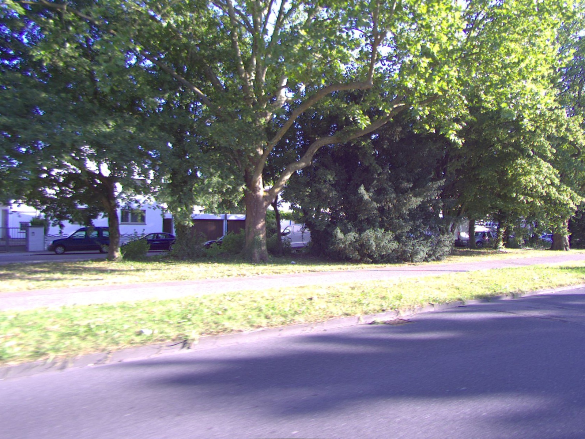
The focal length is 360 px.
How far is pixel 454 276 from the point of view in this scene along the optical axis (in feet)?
36.9

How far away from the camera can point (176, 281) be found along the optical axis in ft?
32.9

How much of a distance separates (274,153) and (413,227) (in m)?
7.95

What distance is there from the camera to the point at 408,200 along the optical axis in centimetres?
1564

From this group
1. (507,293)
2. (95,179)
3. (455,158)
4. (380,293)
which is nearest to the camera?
(380,293)

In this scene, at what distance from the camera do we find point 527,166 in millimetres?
16687

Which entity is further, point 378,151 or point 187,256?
point 378,151

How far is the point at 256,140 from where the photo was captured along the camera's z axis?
502 inches

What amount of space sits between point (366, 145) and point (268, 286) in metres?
10.7

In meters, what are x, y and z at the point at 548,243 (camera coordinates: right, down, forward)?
(23.03, 2.07, 32.21)

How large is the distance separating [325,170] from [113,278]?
1004 centimetres

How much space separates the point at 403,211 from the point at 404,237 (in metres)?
1.15

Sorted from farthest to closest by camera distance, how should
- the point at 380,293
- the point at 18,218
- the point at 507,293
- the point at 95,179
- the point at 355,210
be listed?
the point at 18,218, the point at 355,210, the point at 95,179, the point at 507,293, the point at 380,293

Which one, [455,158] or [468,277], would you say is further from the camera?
[455,158]

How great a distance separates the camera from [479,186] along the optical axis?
2156 centimetres

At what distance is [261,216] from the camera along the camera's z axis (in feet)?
52.2

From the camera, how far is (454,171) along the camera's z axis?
22.4 metres

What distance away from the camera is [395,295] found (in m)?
7.77

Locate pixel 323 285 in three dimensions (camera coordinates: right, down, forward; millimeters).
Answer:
(764, 1589, 8995)

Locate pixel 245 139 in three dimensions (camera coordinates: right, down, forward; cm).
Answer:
(-168, -272, 1278)

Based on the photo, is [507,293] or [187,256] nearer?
[507,293]

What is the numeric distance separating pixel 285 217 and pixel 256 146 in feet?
81.9

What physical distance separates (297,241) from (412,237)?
7846 millimetres
